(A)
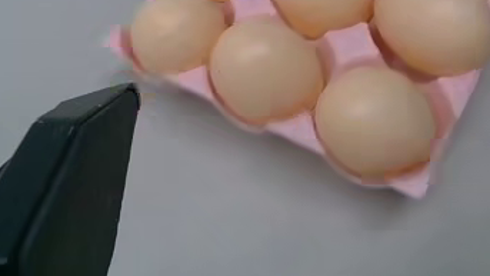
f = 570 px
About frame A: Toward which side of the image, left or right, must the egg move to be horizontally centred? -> left
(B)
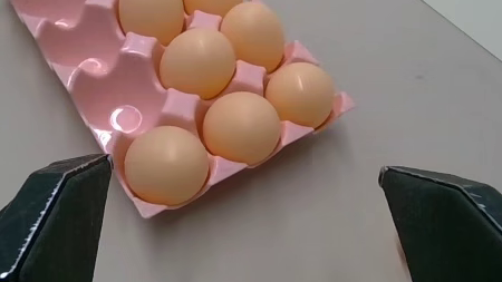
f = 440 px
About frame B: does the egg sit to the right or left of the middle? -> left
